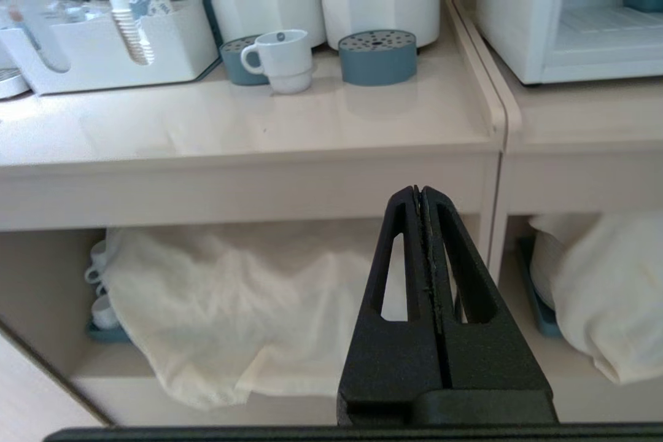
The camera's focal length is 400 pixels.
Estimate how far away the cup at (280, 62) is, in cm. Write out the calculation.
Actual size ≈ 9.6 cm
Endpoints: (244, 66), (312, 59)
Size in pixels = √((312 - 244)² + (66 - 59)²) = 68 px
Distance from the camera = focal length × actual size / size in pixels = 400 × 9.6 / 68 = 56.5 cm
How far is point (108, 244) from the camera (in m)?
0.822
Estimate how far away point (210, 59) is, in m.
0.704
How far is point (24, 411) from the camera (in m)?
0.854
